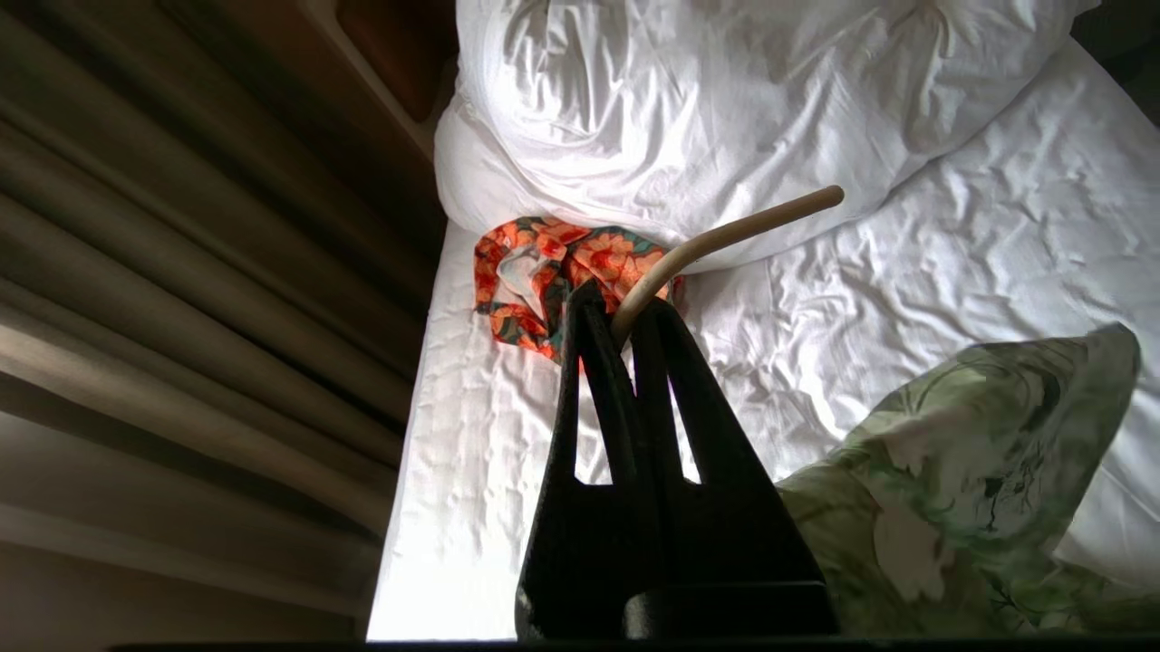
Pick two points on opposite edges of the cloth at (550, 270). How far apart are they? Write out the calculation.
Actual span: about 26.2 cm
Endpoints: (494, 336), (588, 228)
Span in pixels = sqrt((588 - 494)^2 + (336 - 228)^2) = 143 px
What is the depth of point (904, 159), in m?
0.78
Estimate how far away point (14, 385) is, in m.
1.20
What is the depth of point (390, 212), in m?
1.98
